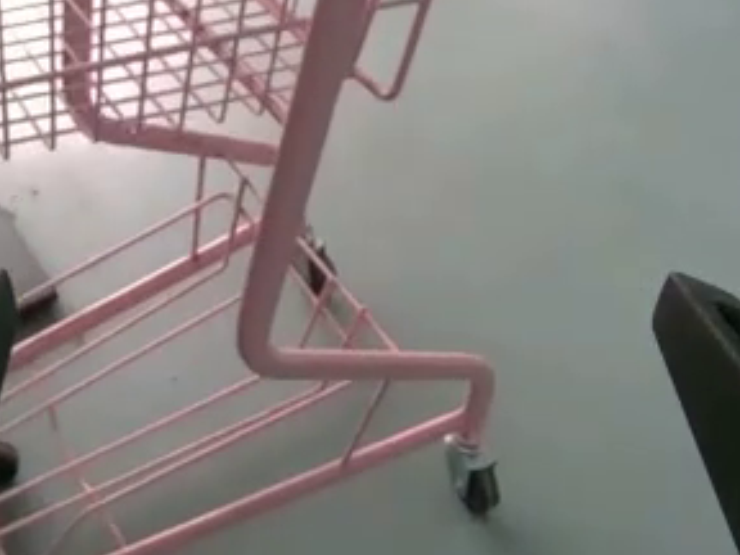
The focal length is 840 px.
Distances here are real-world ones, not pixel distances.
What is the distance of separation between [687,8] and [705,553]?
4.000ft

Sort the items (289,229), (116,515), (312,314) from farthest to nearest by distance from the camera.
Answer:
(312,314)
(116,515)
(289,229)

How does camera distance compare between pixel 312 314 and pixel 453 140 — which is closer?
pixel 312 314

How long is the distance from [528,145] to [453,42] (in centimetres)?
31.9

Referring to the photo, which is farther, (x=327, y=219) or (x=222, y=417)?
(x=327, y=219)

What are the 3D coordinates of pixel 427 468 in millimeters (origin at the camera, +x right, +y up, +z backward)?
(67, -233, -1024)

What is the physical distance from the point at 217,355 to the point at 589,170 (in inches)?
28.02

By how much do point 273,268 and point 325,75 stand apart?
14.7 cm

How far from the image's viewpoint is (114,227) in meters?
1.28

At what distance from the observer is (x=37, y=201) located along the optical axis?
4.253ft

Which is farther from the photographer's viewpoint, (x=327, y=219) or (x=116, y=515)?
(x=327, y=219)

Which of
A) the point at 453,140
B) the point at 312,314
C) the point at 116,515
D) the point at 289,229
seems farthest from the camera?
the point at 453,140

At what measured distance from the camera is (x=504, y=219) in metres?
1.35

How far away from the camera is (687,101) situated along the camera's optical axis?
1.60m

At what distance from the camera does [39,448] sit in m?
0.97

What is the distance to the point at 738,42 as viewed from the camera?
1750 mm

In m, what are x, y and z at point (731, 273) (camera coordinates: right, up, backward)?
(0.525, 0.002, -1.318)

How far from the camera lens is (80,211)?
1.29 metres

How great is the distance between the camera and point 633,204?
1400 mm

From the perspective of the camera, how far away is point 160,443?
0.99 metres

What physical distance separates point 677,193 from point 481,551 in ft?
2.43

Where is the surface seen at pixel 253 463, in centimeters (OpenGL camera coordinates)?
(-14.0, -22.3, -98.7)

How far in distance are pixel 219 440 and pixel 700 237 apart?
81.3cm
